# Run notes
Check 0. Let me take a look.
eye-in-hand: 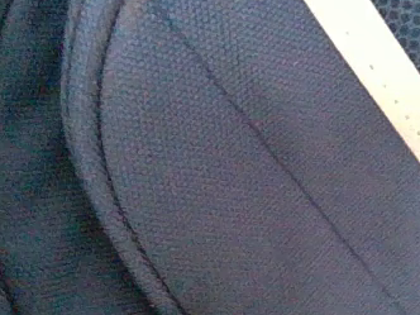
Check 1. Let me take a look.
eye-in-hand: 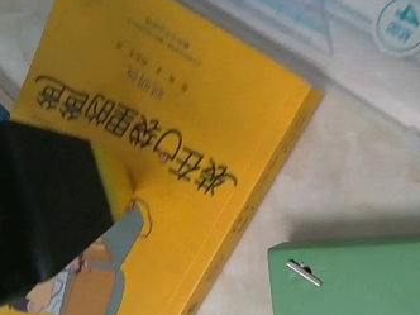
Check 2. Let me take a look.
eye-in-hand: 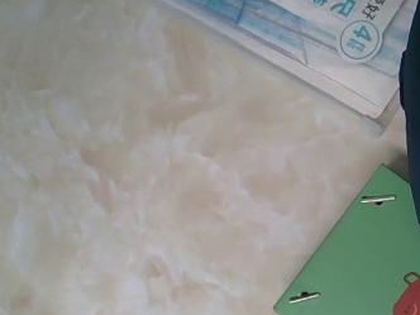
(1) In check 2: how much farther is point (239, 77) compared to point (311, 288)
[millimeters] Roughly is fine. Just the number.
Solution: 62
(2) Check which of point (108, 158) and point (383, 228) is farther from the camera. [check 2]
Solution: point (108, 158)
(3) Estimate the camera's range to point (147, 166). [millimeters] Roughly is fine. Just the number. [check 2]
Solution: 324
